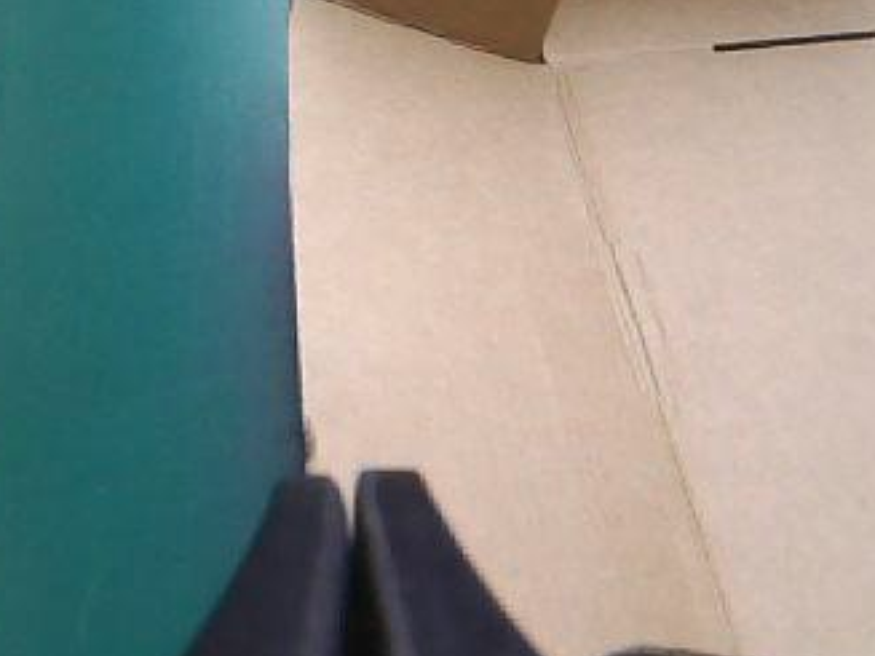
Q1. Lateral offset direction of the box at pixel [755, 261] relative to the TCP: left or right?
A1. Right

Q2. Distance the end effector must still advance to come level with the box? Give it in inches. Round it.
A2. 10 inches

